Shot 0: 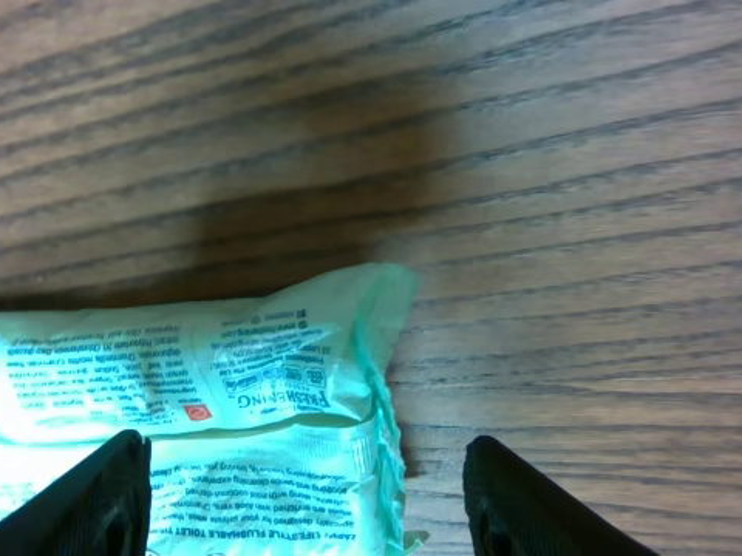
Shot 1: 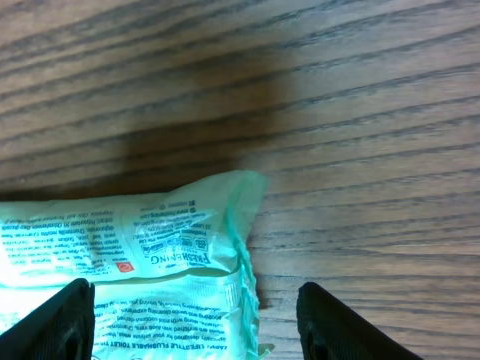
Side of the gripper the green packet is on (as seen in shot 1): left
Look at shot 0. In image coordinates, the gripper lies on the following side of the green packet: right.
